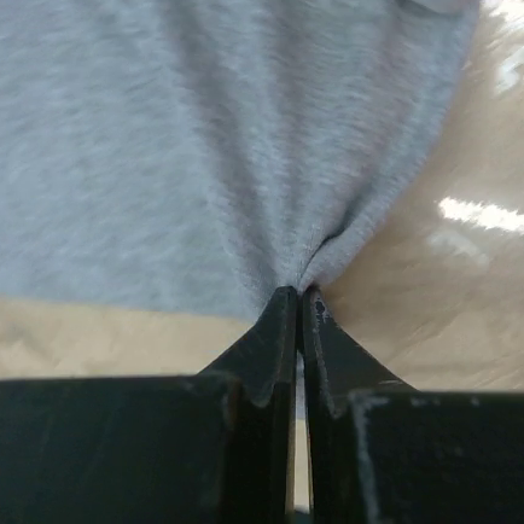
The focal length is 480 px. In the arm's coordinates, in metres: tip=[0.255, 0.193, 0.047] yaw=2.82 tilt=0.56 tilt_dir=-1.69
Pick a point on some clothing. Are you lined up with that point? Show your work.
Clothing: pixel (155, 126)
Spot straight below the gripper: (314, 254)
Offset right in the image ≈ -0.058 m
Offset up in the image ≈ 0.049 m
Image right, in the arm's axes = (cos(yaw), sin(yaw)) = (cos(2.82), sin(2.82)) = (-0.949, 0.316)
Image up, in the arm's axes = (-sin(yaw), cos(yaw)) = (-0.316, -0.949)
Move = offset right * image right + offset up * image up = -0.058 * (-0.949, 0.316) + 0.049 * (-0.316, -0.949) = (0.040, -0.065) m
Target = tip + move = (0.255, 0.193) + (0.040, -0.065) = (0.295, 0.128) m
Distance to move = sqrt(0.040^2 + (-0.065)^2) = 0.076 m
Lined up (within 0.02 m)? 0.076 >= 0.02, so no
